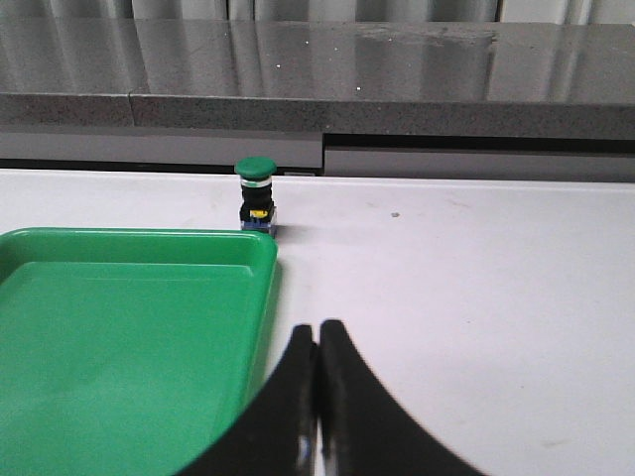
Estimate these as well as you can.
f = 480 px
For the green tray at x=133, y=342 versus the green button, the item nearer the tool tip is the green tray.
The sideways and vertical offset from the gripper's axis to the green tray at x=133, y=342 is 5.3 inches to the left and 5.2 inches down.
